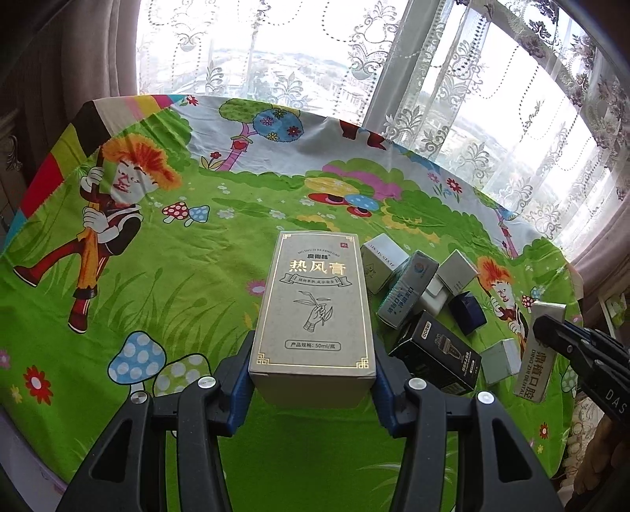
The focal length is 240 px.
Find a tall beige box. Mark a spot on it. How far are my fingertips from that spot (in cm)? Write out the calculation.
Where the fingertips would meet: pixel (310, 335), depth: about 13.1 cm
Tall beige box: pixel (314, 345), depth: about 9.5 cm
Ahead = object depth - fingertip depth = 9.5 - 13.1 = -3.6 cm
Right of the fingertips: about 0.2 cm
Down from the fingertips: about -0.5 cm
Straight-line distance = sqrt(ahead^2 + right^2 + down^2) = sqrt((-3.6)^2 + 0.2^2 + (-0.5)^2) = 3.6 cm
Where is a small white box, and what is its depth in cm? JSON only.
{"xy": [381, 255], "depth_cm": 23.1}
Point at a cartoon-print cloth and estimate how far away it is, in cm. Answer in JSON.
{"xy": [141, 299], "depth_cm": 17.9}
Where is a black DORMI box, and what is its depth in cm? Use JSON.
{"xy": [434, 354], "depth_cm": 17.3}
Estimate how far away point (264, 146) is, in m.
0.39
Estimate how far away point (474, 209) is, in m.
0.43
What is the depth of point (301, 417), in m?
0.16
